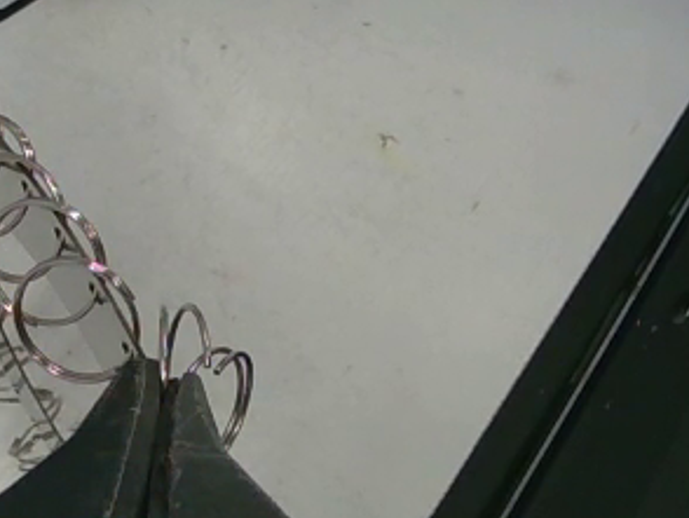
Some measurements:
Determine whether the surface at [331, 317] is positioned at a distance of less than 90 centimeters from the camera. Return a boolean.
true
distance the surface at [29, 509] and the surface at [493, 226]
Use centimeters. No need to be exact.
36 centimeters or so.
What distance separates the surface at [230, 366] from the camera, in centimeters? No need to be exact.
About 37 centimeters from the camera.
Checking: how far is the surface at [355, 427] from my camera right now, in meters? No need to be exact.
About 0.38 meters.
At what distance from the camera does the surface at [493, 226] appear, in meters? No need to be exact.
Somewhere near 0.43 meters.
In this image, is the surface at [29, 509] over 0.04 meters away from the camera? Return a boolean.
true
